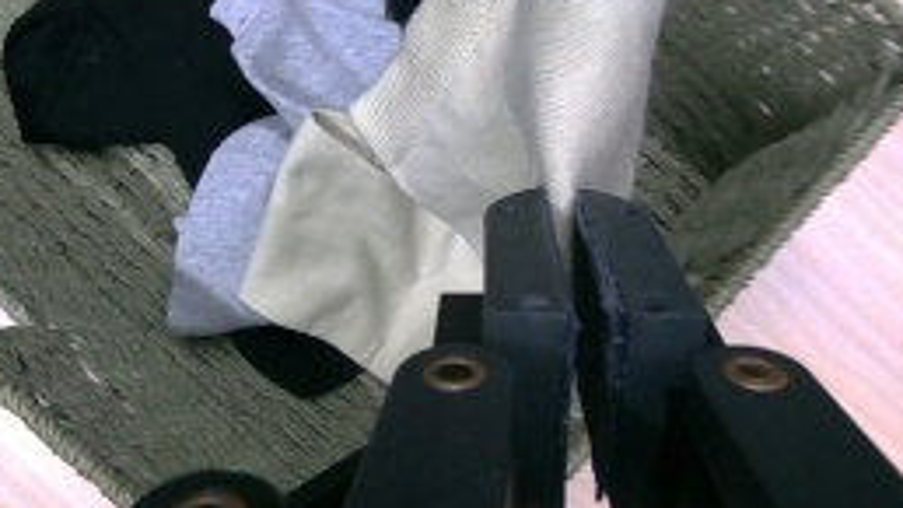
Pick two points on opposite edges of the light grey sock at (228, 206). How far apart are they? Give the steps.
Real size ≈ 8.1 cm
Endpoints: (211, 335), (239, 131)
Size in the image = √((239 − 211)² + (335 − 131)²) = 206 px
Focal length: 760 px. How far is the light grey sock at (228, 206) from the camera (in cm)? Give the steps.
Distance from the camera = focal length × real size / size in the image = 760 × 8.1 / 206 = 29.9 cm
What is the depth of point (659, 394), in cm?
7.9
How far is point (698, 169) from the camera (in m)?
0.336
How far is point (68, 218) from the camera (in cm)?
31.8
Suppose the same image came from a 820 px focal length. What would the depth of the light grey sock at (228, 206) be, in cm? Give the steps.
Distance from the camera = focal length × real size / size in the image = 820 × 8.1 / 206 = 32.2 cm
